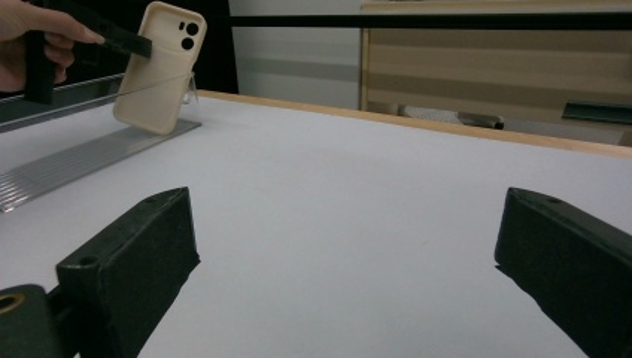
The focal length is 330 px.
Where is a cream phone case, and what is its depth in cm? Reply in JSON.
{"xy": [154, 85], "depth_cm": 42.0}
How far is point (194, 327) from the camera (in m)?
0.182
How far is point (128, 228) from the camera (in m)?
0.068
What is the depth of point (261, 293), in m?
0.202
